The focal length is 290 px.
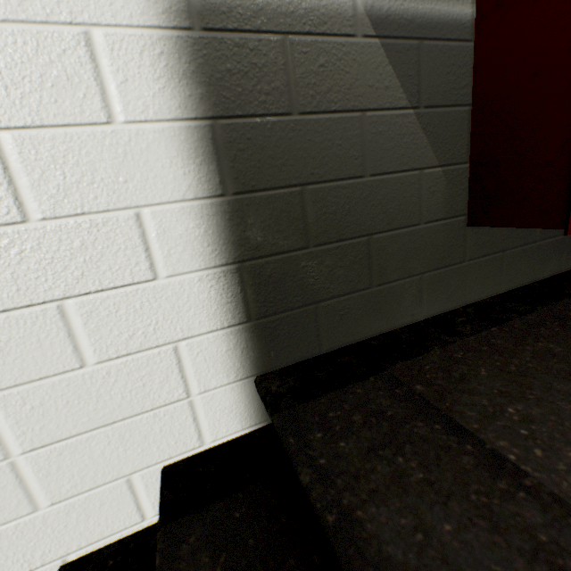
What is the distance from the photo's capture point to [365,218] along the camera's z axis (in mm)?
844

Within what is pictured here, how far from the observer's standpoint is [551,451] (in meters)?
0.49

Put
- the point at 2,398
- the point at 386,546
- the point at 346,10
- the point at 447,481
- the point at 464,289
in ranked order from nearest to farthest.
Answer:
1. the point at 386,546
2. the point at 447,481
3. the point at 2,398
4. the point at 346,10
5. the point at 464,289

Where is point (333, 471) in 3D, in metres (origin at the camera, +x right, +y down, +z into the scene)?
(0.09, 0.34, 0.51)

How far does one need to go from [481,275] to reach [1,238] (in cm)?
140

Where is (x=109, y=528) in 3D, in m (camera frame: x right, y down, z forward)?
(-0.48, 0.66, 0.77)

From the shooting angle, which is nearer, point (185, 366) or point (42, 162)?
point (42, 162)

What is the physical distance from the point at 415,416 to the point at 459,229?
69 centimetres

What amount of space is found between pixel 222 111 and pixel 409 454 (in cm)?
81

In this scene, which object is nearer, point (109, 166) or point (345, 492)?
point (345, 492)

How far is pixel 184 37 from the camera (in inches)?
23.4

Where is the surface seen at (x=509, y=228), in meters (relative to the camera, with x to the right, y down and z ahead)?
(0.85, -0.21, 1.08)

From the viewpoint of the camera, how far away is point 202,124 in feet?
2.10

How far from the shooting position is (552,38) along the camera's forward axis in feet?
2.25

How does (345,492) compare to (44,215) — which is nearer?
(345,492)

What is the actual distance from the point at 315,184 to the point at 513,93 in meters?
0.60

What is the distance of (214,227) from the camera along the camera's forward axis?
0.70 m

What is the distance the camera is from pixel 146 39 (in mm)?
573

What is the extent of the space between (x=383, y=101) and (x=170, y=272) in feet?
2.39

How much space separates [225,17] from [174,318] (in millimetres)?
680

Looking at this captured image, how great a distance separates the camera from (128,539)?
787 millimetres

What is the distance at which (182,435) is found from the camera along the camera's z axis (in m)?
0.79

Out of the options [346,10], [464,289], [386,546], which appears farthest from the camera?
[464,289]
